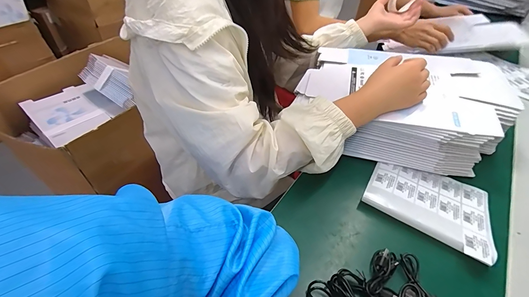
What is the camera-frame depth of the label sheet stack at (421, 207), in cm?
41.8
